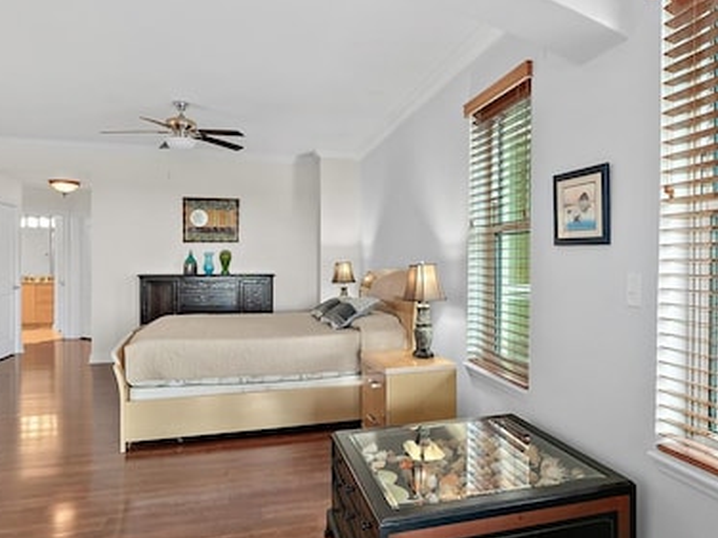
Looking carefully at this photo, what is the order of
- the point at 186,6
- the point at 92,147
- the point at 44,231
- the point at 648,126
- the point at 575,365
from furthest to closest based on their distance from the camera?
the point at 44,231 > the point at 92,147 > the point at 186,6 > the point at 575,365 > the point at 648,126

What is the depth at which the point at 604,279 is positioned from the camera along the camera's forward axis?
2264mm

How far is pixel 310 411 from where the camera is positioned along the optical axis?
4.52 metres

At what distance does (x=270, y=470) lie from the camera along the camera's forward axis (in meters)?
3.74

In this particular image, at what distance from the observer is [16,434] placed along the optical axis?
4.69 meters

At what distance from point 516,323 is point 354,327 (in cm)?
176

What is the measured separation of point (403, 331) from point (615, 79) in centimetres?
280

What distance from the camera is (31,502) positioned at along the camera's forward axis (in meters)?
3.37

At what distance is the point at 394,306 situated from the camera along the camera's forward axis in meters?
4.96

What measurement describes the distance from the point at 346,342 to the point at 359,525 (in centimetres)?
248

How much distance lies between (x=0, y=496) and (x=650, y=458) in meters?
3.34

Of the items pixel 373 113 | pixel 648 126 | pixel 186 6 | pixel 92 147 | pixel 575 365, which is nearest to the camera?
pixel 648 126

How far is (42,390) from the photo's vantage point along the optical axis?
618 centimetres

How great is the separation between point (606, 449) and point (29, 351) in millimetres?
8328

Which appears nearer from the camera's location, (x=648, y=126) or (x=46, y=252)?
(x=648, y=126)

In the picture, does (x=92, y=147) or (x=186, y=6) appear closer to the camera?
(x=186, y=6)

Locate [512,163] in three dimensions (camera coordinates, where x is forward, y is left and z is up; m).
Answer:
(3.22, -0.89, 0.61)

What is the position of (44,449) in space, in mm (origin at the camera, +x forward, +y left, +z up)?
(4288, 2066, -1213)

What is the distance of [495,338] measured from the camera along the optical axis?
3.47m

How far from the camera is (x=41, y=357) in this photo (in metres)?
8.13

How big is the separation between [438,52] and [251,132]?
10.4 feet

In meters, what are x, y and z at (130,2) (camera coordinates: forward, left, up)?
(3.22, 1.15, 1.38)

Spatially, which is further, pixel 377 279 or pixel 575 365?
pixel 377 279
